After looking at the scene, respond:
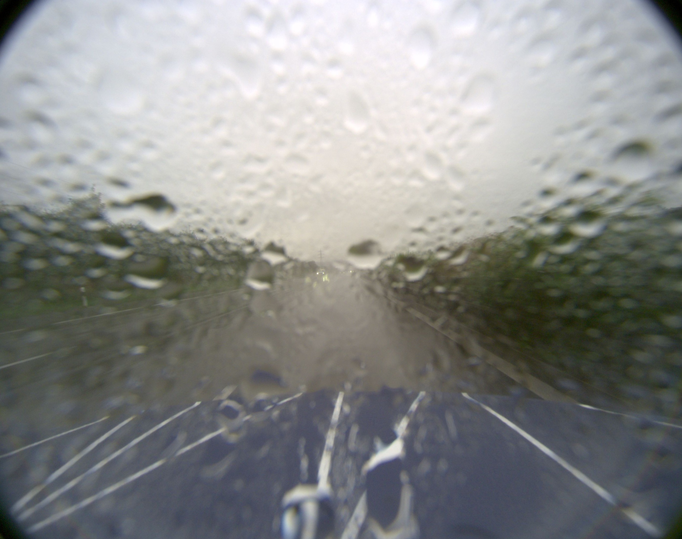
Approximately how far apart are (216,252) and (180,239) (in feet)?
28.4

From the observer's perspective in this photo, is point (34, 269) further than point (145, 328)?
Yes

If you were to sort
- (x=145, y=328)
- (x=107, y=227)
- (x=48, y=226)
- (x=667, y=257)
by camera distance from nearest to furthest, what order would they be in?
1. (x=667, y=257)
2. (x=145, y=328)
3. (x=48, y=226)
4. (x=107, y=227)

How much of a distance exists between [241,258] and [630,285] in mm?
48857

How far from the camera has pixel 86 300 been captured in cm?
1524

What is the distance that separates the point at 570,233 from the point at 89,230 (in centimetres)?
2781

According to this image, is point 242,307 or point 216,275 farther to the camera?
point 216,275

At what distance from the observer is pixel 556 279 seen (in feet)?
12.1

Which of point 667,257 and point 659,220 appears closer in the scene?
point 659,220

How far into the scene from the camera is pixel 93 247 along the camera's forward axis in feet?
63.7

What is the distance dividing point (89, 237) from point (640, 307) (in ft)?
93.4

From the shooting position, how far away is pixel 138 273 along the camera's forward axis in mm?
21403

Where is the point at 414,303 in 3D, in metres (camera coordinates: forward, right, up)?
(10.01, 3.00, -1.32)

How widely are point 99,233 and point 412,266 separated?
26.1 metres

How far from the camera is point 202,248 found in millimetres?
36354

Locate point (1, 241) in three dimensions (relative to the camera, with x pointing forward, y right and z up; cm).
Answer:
(1406, -2004, 180)

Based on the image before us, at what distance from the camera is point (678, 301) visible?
2474mm

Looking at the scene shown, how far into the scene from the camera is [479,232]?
5060 mm

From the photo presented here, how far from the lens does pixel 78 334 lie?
619 centimetres

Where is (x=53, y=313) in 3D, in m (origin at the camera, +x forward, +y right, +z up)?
(11.45, -13.83, -1.97)

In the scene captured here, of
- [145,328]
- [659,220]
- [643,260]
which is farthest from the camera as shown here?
[145,328]

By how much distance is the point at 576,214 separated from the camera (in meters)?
3.00

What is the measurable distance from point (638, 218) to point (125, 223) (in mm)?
33957
